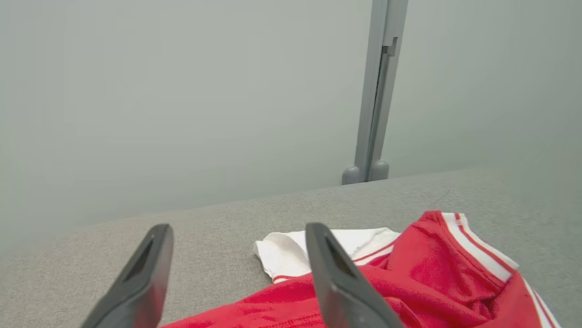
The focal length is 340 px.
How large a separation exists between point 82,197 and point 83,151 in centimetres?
10.8

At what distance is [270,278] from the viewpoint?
30.8 centimetres

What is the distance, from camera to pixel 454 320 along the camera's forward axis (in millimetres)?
231

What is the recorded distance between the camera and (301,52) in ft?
2.083

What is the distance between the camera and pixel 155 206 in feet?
2.272

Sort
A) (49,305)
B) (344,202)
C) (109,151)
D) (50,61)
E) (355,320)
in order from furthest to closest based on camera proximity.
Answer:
1. (109,151)
2. (50,61)
3. (344,202)
4. (49,305)
5. (355,320)

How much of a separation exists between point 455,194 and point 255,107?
0.375 m

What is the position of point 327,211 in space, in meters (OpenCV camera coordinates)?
(0.044, 0.059, 0.415)

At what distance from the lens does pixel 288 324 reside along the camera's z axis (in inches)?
9.04

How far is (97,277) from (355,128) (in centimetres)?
56.9

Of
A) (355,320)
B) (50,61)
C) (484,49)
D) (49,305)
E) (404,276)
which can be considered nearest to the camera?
(355,320)

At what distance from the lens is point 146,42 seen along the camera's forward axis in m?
0.552

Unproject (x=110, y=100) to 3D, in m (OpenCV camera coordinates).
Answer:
(-0.324, -0.114, 0.576)

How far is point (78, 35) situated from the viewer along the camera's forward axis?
0.517 metres

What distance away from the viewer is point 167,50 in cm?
56.8

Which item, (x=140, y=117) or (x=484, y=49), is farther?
(x=484, y=49)

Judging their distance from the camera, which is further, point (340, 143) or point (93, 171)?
point (340, 143)

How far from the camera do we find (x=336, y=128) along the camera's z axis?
726mm

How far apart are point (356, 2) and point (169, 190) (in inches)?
19.93

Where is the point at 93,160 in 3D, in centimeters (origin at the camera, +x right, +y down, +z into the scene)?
(-38.4, -0.7, 61.5)

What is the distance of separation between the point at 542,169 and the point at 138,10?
0.650 m

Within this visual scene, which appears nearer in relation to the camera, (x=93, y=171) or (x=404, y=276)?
(x=404, y=276)

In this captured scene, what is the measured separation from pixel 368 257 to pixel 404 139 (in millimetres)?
533
